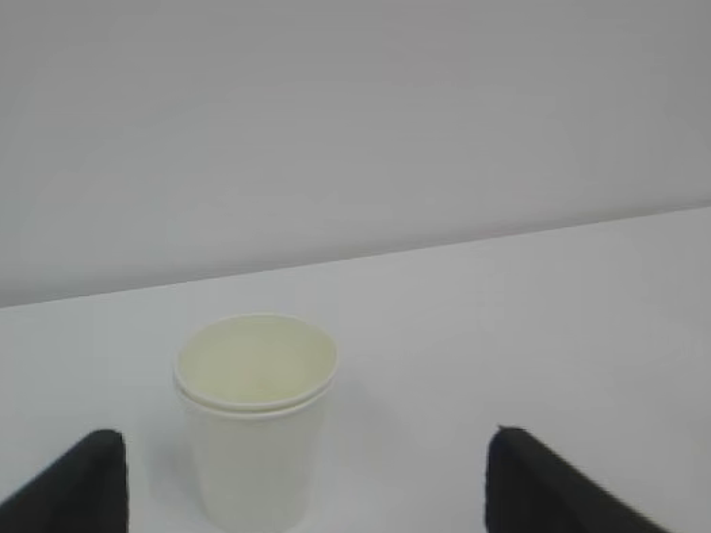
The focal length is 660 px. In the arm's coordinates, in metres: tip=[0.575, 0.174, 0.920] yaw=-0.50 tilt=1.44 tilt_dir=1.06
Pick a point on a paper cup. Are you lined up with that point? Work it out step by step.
Paper cup: pixel (256, 433)
Where the gripper would land if lowered vertically: below the image
Error right in the image ≈ -0.013 m
Error up in the image ≈ 0.120 m
Image right, in the arm's axes = (cos(yaw), sin(yaw)) = (cos(-0.50), sin(-0.50)) = (0.878, -0.479)
Image up, in the arm's axes = (-sin(yaw), cos(yaw)) = (0.479, 0.878)
Move = error right × image right + error up × image up = -0.013 × (0.878, -0.479) + 0.120 × (0.479, 0.878) = (0.046, 0.112) m
New position = tip + move = (0.575, 0.174) + (0.046, 0.112) = (0.621, 0.286) m
Distance to move = √(0.046² + 0.112²) = 0.121 m
Lined up (within 0.02 m)? 0.121 ≥ 0.02, so no
